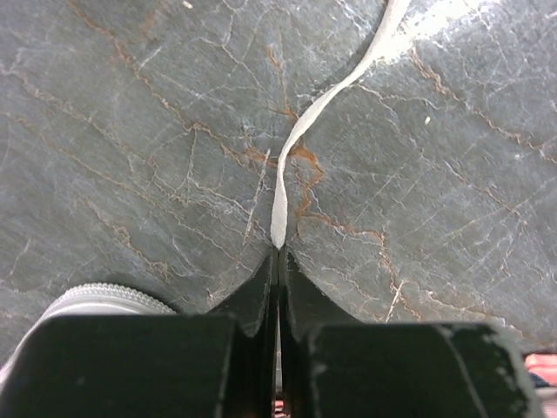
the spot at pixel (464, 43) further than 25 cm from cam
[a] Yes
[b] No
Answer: b
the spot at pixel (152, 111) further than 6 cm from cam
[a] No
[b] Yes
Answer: b
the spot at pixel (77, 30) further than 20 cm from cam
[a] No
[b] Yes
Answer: a
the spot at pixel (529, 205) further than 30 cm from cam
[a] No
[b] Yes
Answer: a
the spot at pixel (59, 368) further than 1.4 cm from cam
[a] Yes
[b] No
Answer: a
